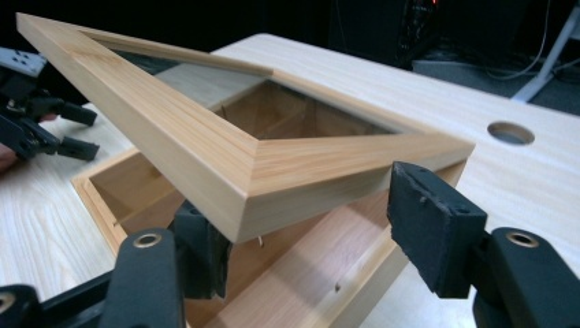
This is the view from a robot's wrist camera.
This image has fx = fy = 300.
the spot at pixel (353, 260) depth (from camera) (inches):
10.0
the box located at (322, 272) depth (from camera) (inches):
9.7
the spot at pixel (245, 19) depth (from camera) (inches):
60.3
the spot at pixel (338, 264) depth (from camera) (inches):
9.9
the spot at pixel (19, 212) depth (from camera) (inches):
12.8
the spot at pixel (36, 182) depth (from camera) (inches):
14.3
